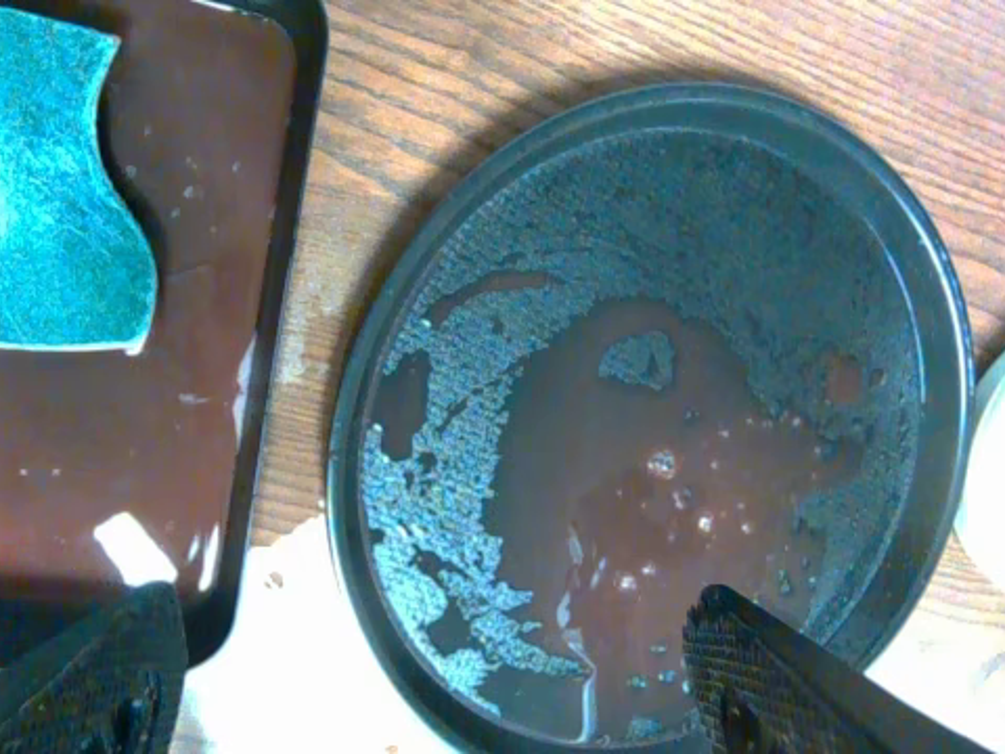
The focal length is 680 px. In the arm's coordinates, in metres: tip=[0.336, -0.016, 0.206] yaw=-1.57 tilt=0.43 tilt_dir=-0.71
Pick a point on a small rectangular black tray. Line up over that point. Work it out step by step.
Small rectangular black tray: at (13, 482)
Going straight down, the gripper lands at: (295, 389)
Error right in the picture ~ -0.114 m
Error up in the picture ~ -0.034 m
Picture right, in the arm's axes = (cos(yaw), sin(yaw)) = (cos(-1.57), sin(-1.57)) = (0.001, -1.000)
Picture up, in the arm's axes = (-sin(yaw), cos(yaw)) = (1.000, 0.001)
Move = error right * picture right + error up * picture up = -0.114 * (0.001, -1.000) + (-0.034) * (1.000, 0.001) = (-0.034, 0.114) m
Target = tip + move = (0.336, -0.016) + (-0.034, 0.114) = (0.302, 0.098) m
Distance to move = sqrt((-0.034)**2 + 0.114**2) = 0.119 m
Lined up to begin with (within 0.02 m)? 0.119 >= 0.02, so no
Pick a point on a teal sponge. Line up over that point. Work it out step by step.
Teal sponge: at (34, 179)
Going straight down, the gripper lands at: (295, 389)
Error right in the picture ~ -0.091 m
Error up in the picture ~ 0.082 m
Picture right, in the arm's axes = (cos(yaw), sin(yaw)) = (cos(-1.57), sin(-1.57)) = (0.001, -1.000)
Picture up, in the arm's axes = (-sin(yaw), cos(yaw)) = (1.000, 0.001)
Move = error right * picture right + error up * picture up = -0.091 * (0.001, -1.000) + 0.082 * (1.000, 0.001) = (0.082, 0.091) m
Target = tip + move = (0.336, -0.016) + (0.082, 0.091) = (0.418, 0.075) m
Distance to move = sqrt(0.082**2 + 0.091**2) = 0.122 m
Lined up to begin with (within 0.02 m)? 0.122 >= 0.02, so no
